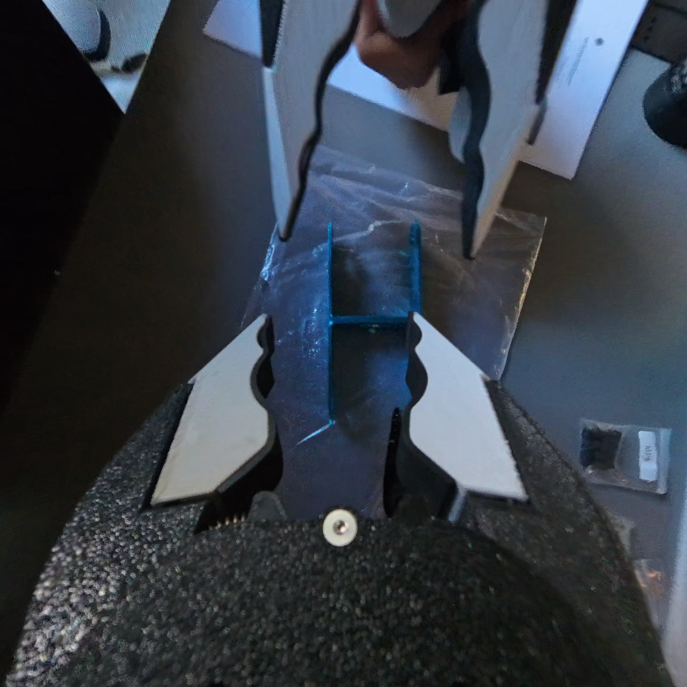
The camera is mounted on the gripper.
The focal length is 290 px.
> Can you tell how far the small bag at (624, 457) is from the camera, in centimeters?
18.7 centimetres
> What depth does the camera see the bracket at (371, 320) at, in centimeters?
17.2 centimetres
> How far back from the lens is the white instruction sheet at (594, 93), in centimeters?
20.6 centimetres
